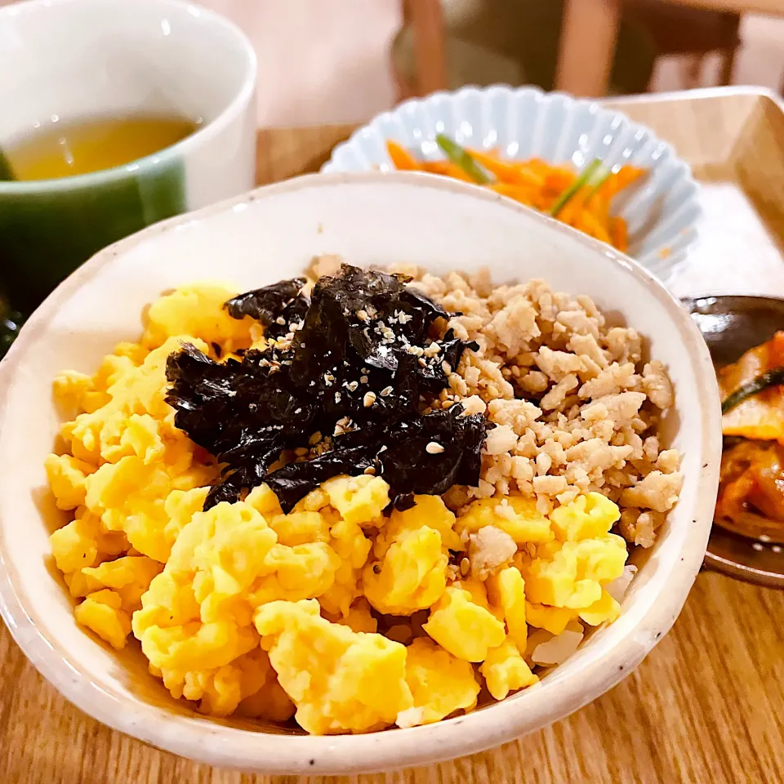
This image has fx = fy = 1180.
> nearer the camera? the shredded carrot salad or the green tea
a: the green tea
b: the shredded carrot salad
a
> Looking at this photo, is the white ceramic bowl @ (556, 144) farther from the camera than the yellow scrambled egg pieces?
a: No
b: Yes
b
> What's the length of the vector from the white ceramic bowl @ (556, 144) to the seasoned nori seaweed @ (331, 392)?
a: 5.1 centimetres
b: 11.6 centimetres
c: 7.7 centimetres
d: 17.5 centimetres
d
> Report the depth value at the minced chicken soboro.
a: 99.5 centimetres
b: 22.6 centimetres
c: 10.8 centimetres
d: 47.5 centimetres
b
> How far is the green tea @ (92, 144) to the minced chicken soboro @ (554, 399)?
a: 8.2 centimetres
b: 4.9 centimetres
c: 13.7 centimetres
c
> Estimate the distance that separates the shredded carrot salad @ (538, 184) and the yellow scrambled egg pieces @ (302, 567).
a: 30.6 centimetres
b: 18.2 centimetres
b
> I'm wondering how far point (232, 402) is from point (104, 140).
a: 3.0 centimetres
b: 10.4 centimetres
c: 5.6 centimetres
b
> What depth would a depth sensor at the camera report for the seasoned nori seaweed?
a: 103.1 centimetres
b: 47.2 centimetres
c: 21.6 centimetres
d: 225.2 centimetres
c
